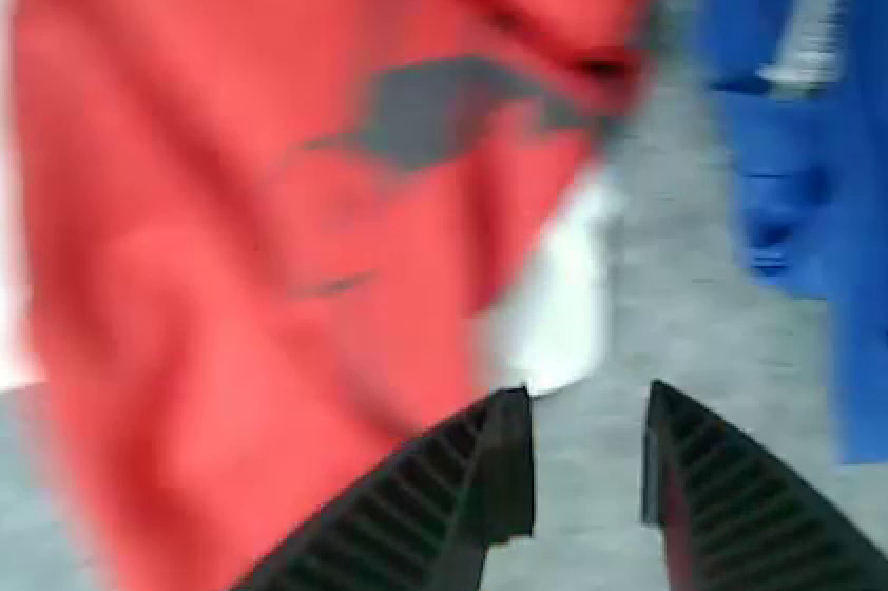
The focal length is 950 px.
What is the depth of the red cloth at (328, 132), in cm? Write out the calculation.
True size ~ 12.0 cm
Endpoints: (23, 199), (635, 66)
Size in the image = sqrt((635 - 23)**2 + (199 - 66)**2) = 626 px
Depth = focal length * true size / size in the image = 950 * 12.0 / 626 = 18.2 cm
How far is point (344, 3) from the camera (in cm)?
17.4
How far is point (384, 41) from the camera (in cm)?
17.4
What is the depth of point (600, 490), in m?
0.255
